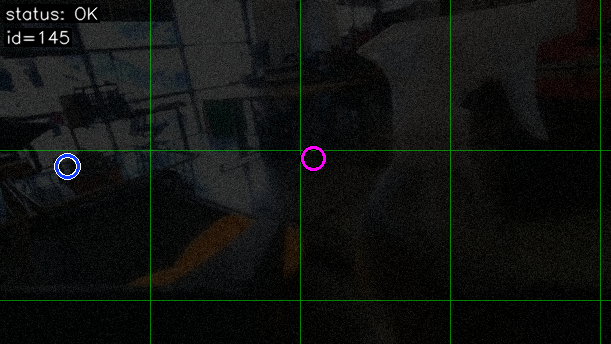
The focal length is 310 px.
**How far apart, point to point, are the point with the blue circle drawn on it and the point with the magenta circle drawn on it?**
7.8 feet

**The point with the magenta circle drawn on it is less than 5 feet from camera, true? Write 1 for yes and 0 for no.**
0

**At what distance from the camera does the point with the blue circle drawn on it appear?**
9.7 feet

